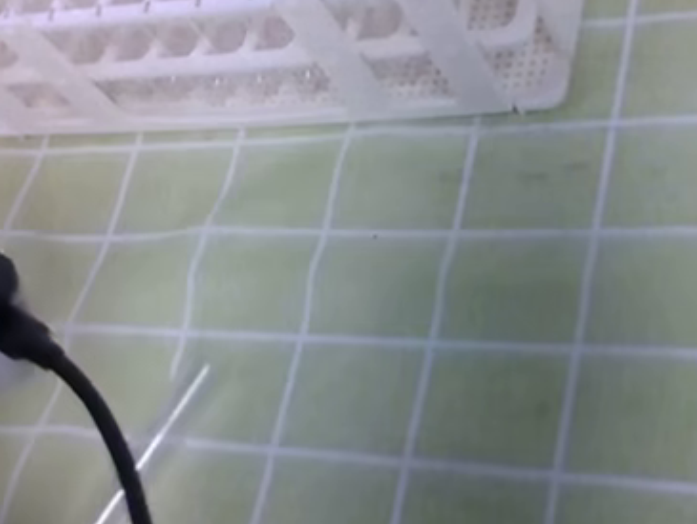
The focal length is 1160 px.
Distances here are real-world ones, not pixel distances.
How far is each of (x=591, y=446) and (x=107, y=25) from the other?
0.700 ft

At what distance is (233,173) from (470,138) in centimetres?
9.3

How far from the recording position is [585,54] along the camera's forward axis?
0.39m

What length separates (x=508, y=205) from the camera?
14.85 inches

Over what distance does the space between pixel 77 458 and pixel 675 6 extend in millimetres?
252

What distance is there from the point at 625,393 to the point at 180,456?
150 millimetres

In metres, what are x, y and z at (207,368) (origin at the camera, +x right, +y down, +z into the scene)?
(-0.048, 0.036, 0.399)

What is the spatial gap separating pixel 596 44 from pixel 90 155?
20.4cm

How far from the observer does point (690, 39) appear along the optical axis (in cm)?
37.7

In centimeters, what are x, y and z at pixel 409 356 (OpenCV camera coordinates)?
(1.9, 3.0, 36.7)

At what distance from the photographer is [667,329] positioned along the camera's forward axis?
333mm

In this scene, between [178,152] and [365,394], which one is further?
[178,152]

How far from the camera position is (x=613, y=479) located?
1.048 feet

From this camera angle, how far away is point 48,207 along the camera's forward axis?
47.0 centimetres

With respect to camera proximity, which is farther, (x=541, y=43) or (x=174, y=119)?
(x=174, y=119)

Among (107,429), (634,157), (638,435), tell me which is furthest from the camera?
(107,429)

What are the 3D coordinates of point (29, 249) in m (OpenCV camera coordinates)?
(-0.124, -0.004, 0.463)

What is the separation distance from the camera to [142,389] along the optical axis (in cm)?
40.7

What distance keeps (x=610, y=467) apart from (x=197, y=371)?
5.89 inches

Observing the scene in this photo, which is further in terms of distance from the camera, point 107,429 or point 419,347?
point 107,429

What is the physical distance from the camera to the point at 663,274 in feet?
1.12

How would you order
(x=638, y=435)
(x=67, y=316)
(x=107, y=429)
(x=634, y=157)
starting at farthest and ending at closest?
(x=67, y=316) → (x=107, y=429) → (x=634, y=157) → (x=638, y=435)

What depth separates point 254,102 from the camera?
1.420ft
